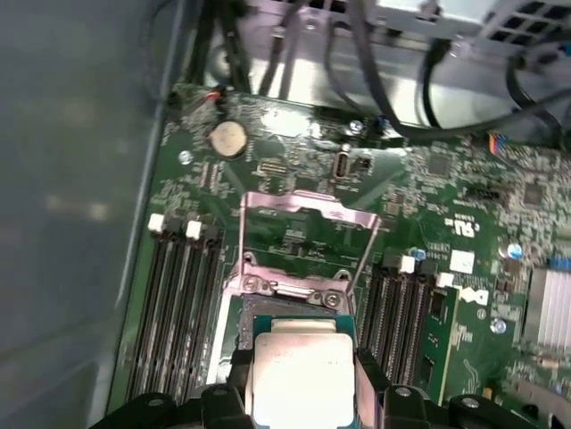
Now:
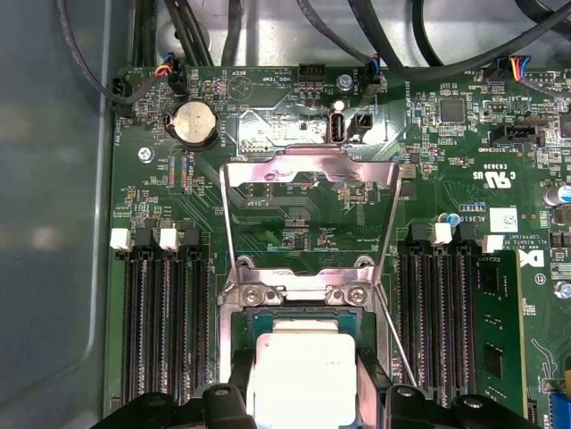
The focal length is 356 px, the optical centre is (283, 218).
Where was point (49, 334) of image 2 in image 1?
[95, 287]
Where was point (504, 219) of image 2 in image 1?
[462, 261]
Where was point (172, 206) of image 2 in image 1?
[199, 201]
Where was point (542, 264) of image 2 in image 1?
[485, 303]
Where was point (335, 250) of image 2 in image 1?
[322, 261]
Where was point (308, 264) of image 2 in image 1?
[298, 267]
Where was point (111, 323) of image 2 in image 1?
[137, 285]
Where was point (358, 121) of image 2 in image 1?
[359, 162]
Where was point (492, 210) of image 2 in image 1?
[454, 252]
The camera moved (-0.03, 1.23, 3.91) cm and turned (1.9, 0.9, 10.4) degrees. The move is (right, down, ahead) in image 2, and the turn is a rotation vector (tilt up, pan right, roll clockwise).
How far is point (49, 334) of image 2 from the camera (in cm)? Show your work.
In image 1: (95, 287)
Lens distortion: small
Without the rotation = (95, 287) rotated by (-1.9, -0.9, -10.4) degrees = (103, 334)
Shift in x = 103 - 49 = 54 px
Pixels from centre = 103 - 283 = -180 px
Depth = (focal length · move right - pixels from centre · move ahead) / shift = (356 · (-0.03) - (-180) · 3.91) / 54 = (-10.68 - (-703.8)) / 54 = 693.12 / 54 = 12.8 cm
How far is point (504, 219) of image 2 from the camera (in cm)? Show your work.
In image 1: (462, 261)
Lens distortion: small
Without the rotation = (462, 261) rotated by (-1.9, -0.9, -10.4) degrees = (461, 240)
Shift in x = 461 - 504 = -43 px
Pixels from centre = 461 - 283 = 178 px
Depth = (focal length · move right - pixels from centre · move ahead) / shift = (356 · (-0.03) - 178 · 3.91) / (-43) = (-10.68 - 695.98) / (-43) = -706.66 / (-43) = 16.4 cm
